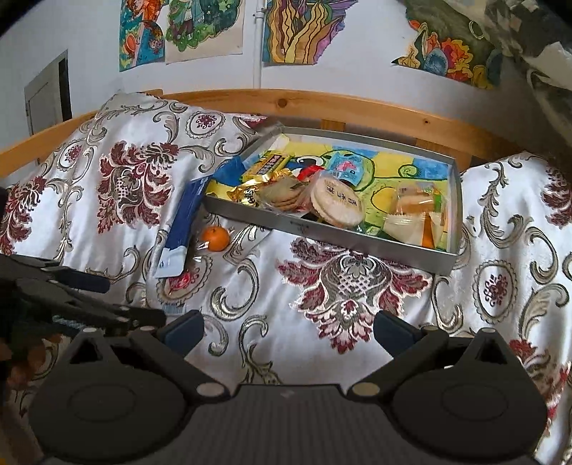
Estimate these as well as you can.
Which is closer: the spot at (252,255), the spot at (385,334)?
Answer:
The spot at (385,334).
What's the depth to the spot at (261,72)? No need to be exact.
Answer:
51 cm.
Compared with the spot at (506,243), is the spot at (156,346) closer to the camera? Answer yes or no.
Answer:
Yes.
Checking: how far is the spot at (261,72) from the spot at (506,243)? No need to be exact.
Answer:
58 cm.
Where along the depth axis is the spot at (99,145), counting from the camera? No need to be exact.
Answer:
34 cm.
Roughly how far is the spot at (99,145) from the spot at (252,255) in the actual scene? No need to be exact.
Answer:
34 cm.
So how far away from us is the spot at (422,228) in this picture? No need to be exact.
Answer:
23 cm.
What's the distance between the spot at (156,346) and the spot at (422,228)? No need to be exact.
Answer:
24 cm.
